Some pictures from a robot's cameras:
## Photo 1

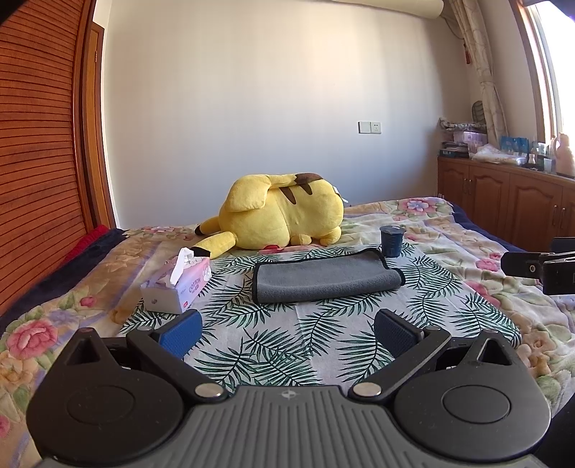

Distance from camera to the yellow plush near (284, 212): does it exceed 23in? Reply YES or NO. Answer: YES
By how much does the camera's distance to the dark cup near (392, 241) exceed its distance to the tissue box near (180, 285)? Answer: The additional distance from the camera to the dark cup near (392, 241), beyond the tissue box near (180, 285), is 7.0in.
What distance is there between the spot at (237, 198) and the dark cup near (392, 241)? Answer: Measured point to point, the spot at (237, 198) and the dark cup near (392, 241) are 17.0in apart.
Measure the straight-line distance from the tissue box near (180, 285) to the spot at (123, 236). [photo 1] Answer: Measured point to point, the tissue box near (180, 285) and the spot at (123, 236) are 24.1in apart.
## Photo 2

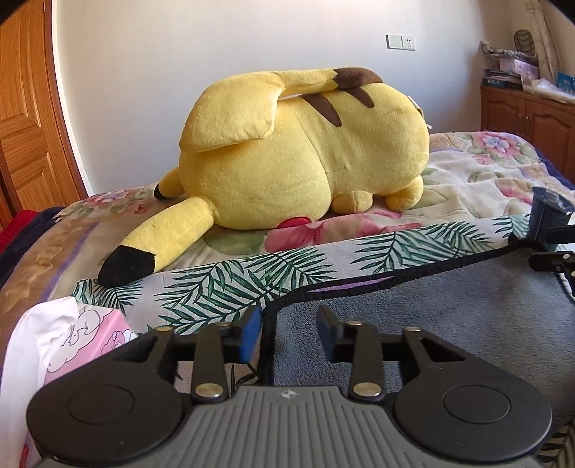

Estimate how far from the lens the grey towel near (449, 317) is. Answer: Looking through the camera, the grey towel near (449, 317) is about 6.9in away.
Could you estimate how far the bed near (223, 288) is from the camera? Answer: The bed near (223, 288) lies at roughly 9.9in from the camera.
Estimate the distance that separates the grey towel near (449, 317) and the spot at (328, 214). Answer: The distance from the grey towel near (449, 317) to the spot at (328, 214) is 9.8in.
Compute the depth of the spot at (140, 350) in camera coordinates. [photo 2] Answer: The distance between the camera and the spot at (140, 350) comes out to 3.1in.
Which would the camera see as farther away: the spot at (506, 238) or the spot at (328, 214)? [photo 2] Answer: Comparing the spot at (328, 214) and the spot at (506, 238), the more distant object is the spot at (328, 214).
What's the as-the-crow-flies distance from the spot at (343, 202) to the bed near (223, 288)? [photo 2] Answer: distance from the spot at (343, 202) to the bed near (223, 288) is roughly 8.4in
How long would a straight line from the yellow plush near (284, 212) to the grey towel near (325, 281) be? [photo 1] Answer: As the crow flies, the yellow plush near (284, 212) to the grey towel near (325, 281) is 13.0in.
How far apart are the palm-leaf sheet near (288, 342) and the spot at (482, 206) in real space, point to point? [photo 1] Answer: Measured point to point, the palm-leaf sheet near (288, 342) and the spot at (482, 206) are 64.1in apart.
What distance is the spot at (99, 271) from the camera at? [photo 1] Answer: The scene depth at the spot at (99, 271) is 23.8in.
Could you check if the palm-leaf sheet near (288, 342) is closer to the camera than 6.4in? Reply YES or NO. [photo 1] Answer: NO
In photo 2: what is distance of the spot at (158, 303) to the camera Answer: The range from the camera to the spot at (158, 303) is 9.2in.
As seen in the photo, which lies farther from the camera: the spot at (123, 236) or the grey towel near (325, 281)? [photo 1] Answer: Between the spot at (123, 236) and the grey towel near (325, 281), the greater distance from the camera belongs to the spot at (123, 236).
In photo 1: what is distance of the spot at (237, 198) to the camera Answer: In camera coordinates, the spot at (237, 198) has a depth of 29.0in.
